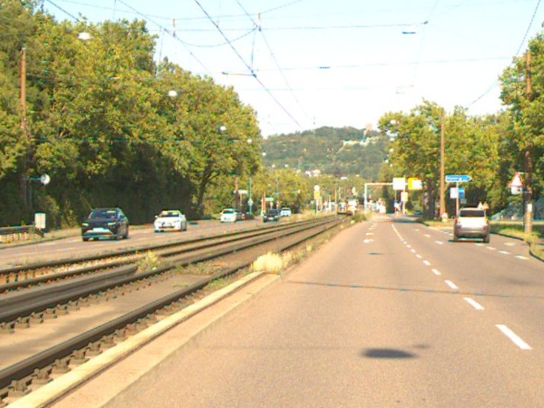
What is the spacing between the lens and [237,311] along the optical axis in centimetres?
1743

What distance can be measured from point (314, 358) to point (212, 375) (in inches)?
63.8

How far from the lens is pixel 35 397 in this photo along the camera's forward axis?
375 inches

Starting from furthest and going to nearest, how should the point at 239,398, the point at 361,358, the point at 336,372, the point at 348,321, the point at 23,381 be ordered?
the point at 348,321
the point at 361,358
the point at 336,372
the point at 23,381
the point at 239,398

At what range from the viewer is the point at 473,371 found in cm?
1199

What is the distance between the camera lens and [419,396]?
408 inches

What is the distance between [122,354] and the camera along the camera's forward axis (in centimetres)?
1212

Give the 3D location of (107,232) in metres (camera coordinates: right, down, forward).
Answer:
(-8.39, 1.39, 68.77)

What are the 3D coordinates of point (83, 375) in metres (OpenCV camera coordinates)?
(-1.47, 1.29, 10.57)

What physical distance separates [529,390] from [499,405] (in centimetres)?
82

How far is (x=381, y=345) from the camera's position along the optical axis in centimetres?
1424

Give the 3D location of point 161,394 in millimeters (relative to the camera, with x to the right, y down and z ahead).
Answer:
(-850, 1417, 10395)

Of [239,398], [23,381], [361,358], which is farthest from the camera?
[361,358]

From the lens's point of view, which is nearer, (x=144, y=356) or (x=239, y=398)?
(x=239, y=398)

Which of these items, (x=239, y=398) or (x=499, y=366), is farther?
(x=499, y=366)

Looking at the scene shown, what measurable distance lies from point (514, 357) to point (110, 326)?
226 inches

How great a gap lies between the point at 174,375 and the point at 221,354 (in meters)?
1.82

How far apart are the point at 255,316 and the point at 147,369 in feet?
22.7

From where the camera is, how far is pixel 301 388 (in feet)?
35.5

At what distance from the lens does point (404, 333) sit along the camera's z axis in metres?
15.6

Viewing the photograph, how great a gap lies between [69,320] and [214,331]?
11.3 ft

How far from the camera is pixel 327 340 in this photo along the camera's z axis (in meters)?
14.7

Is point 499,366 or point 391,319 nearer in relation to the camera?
point 499,366
